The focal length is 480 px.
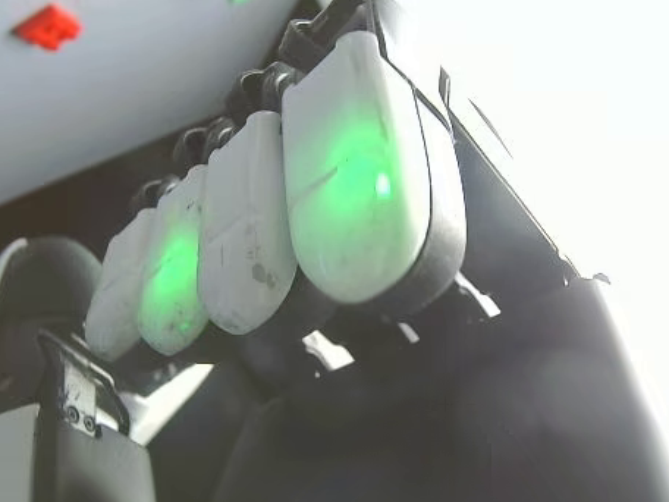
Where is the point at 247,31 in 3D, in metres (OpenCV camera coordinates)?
(-0.106, -0.269, 0.615)

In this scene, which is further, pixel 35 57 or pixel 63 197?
pixel 63 197

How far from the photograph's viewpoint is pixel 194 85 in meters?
0.70

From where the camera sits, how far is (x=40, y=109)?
1.696ft

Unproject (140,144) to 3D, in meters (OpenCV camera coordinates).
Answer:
(-0.317, -0.173, 0.818)

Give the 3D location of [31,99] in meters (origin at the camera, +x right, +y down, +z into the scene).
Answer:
(-0.291, -0.146, 0.486)

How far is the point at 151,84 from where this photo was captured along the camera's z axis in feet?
2.00

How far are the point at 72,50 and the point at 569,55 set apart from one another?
1.438 feet

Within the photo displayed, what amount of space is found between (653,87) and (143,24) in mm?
455

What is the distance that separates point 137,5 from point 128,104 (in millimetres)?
218

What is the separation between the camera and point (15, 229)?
740 mm

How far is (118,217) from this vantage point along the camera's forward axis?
0.82 meters

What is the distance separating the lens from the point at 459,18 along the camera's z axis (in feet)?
1.54

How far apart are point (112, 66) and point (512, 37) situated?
0.40 meters

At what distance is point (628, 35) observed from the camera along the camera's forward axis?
39.5cm

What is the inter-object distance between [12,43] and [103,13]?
0.07 metres

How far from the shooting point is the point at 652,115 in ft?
1.33

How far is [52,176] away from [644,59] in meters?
0.75

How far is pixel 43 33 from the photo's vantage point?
0.38 metres
